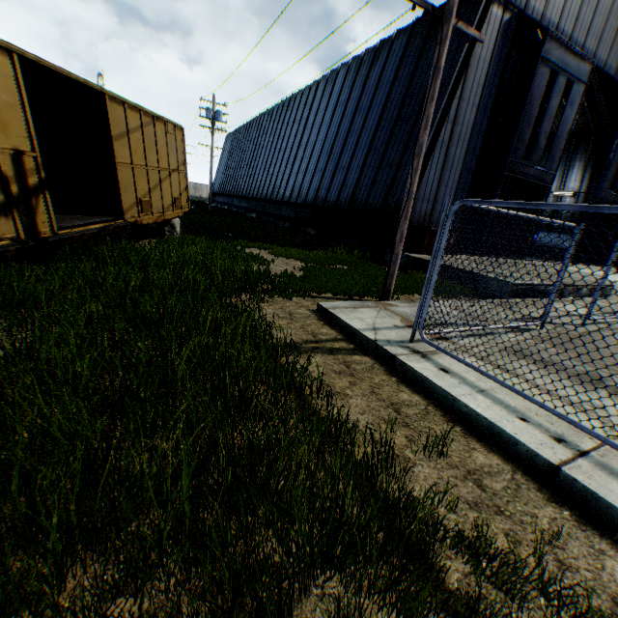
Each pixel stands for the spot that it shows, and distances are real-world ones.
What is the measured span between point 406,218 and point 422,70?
12302 millimetres

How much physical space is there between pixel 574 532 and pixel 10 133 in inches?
356

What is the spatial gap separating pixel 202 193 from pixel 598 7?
2602 inches

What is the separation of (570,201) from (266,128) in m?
31.7

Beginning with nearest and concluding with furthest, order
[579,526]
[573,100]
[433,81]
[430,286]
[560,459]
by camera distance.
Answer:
[579,526] < [560,459] < [430,286] < [433,81] < [573,100]

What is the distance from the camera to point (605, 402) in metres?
3.89

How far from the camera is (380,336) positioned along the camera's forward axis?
4.99 metres

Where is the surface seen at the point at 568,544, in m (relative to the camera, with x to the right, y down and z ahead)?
(1.82, 1.65, 2.17)

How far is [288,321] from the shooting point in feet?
18.3

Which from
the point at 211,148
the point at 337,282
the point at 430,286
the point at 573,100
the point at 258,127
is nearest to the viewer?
the point at 430,286

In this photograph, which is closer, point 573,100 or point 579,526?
point 579,526

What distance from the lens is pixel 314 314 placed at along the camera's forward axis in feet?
20.1

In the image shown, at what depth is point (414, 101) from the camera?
47.8ft

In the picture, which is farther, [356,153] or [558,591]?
[356,153]

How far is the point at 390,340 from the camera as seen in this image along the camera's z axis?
489cm

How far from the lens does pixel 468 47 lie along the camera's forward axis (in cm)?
1300

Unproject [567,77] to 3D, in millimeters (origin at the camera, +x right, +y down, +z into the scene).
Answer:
(13277, -11887, 15883)

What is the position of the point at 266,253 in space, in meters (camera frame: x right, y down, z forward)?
(-1.70, -2.25, 12.53)

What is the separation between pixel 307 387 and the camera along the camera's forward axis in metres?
3.61

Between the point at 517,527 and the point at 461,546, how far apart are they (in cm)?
64

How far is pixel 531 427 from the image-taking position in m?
3.15

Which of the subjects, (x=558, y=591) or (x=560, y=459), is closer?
(x=558, y=591)

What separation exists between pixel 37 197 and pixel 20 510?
21.5ft
